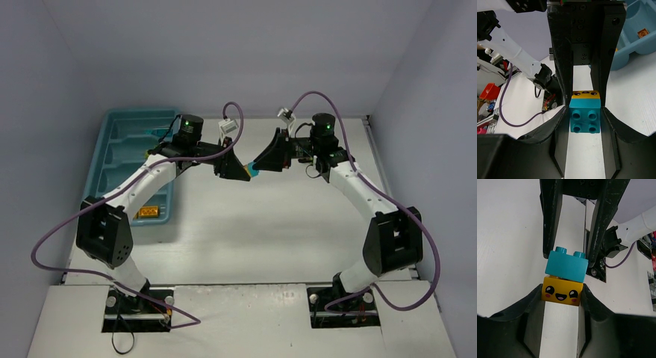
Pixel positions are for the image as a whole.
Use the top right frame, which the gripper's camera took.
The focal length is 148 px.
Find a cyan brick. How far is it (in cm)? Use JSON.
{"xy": [585, 117], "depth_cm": 14.5}
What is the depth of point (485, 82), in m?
2.867
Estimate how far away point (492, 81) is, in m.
2.914
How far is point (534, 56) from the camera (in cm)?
87.1
